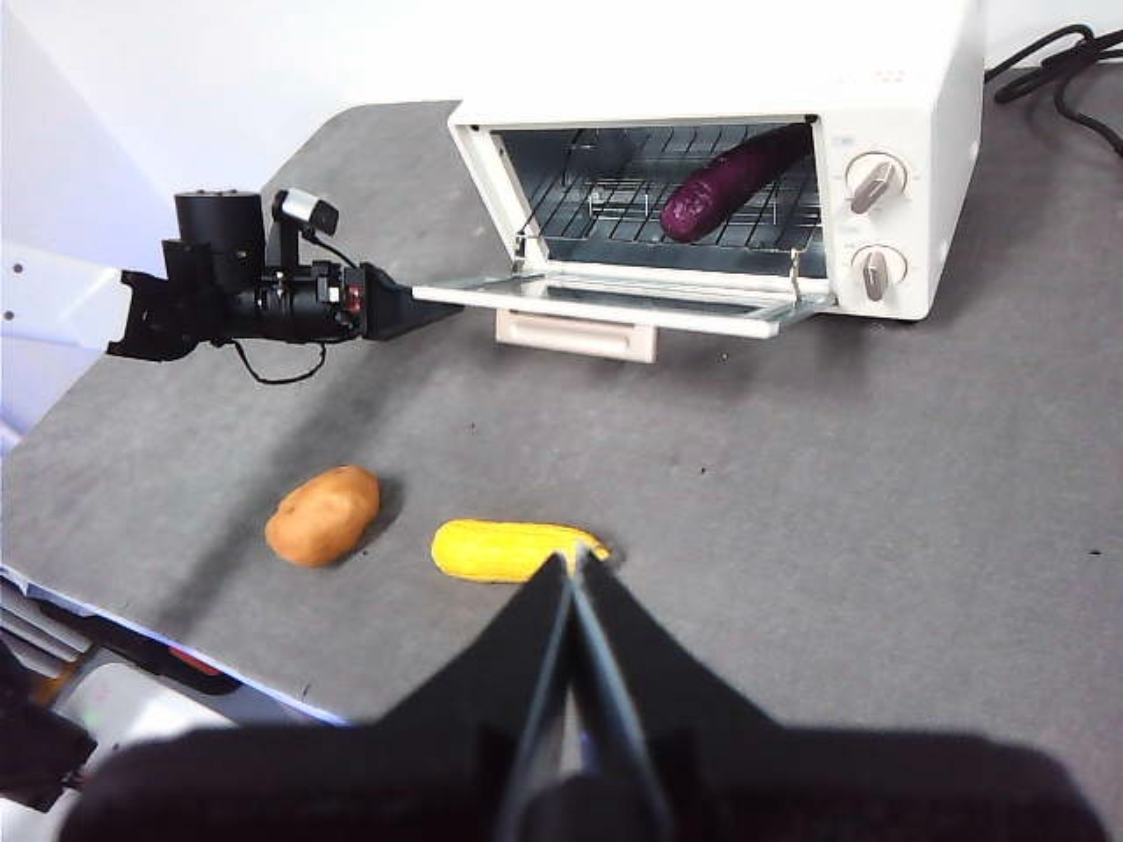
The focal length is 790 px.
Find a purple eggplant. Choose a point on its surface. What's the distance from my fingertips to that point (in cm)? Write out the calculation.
Where the fingertips would meet: pixel (575, 571), depth ~ 13.4 cm
Purple eggplant: pixel (736, 181), depth ~ 57.8 cm
Ahead = object depth - fingertip depth = 57.8 - 13.4 = 44.4 cm
Right of the fingertips ~ 11.7 cm
Down from the fingertips ~ -19.9 cm
Straight-line distance = sqrt(ahead**2 + right**2 + down**2) = sqrt(44.4**2 + 11.7**2 + (-19.9)**2) = 50.0 cm
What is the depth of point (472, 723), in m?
0.078
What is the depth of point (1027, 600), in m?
0.462
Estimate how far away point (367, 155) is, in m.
1.055
